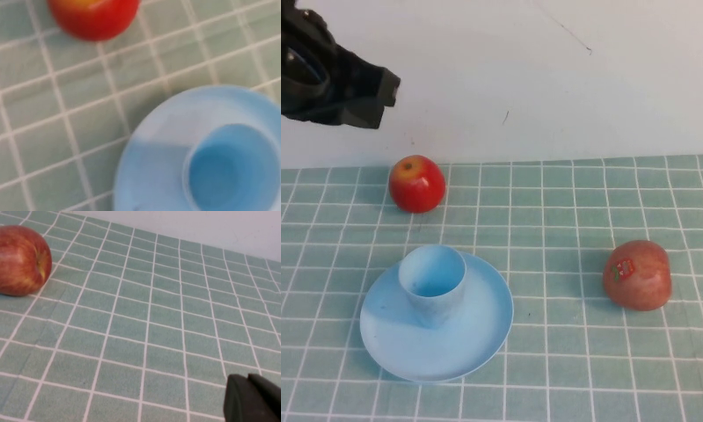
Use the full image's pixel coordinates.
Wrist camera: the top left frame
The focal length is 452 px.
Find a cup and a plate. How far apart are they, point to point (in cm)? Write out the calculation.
Cup: at (233, 176), depth ~ 43.5 cm
Plate: at (148, 183), depth ~ 43.3 cm
Gap in the image plane ~ 8.1 cm
Depth gap = 43.5 - 43.3 = 0.2 cm
Distance = sqrt(gap in the image plane**2 + depth gap**2) = sqrt(8.1**2 + 0.2**2) = 8.1 cm
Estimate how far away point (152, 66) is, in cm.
47.3
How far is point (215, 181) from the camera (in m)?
0.435
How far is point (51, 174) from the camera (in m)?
0.429
